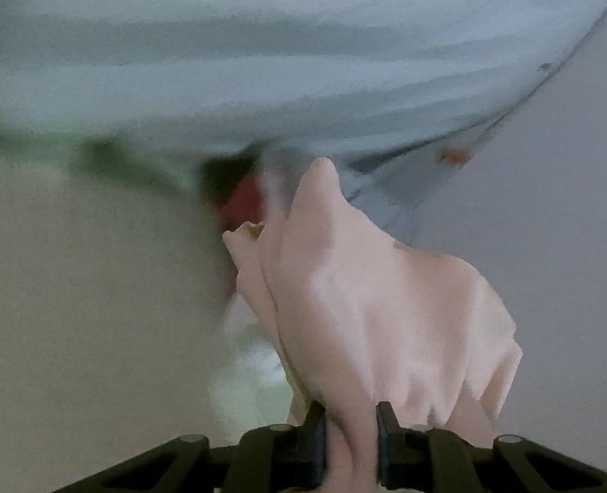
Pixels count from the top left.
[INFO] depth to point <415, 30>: 39.3 centimetres
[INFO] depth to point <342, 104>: 47.0 centimetres
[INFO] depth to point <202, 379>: 35.5 centimetres
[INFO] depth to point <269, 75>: 39.8 centimetres
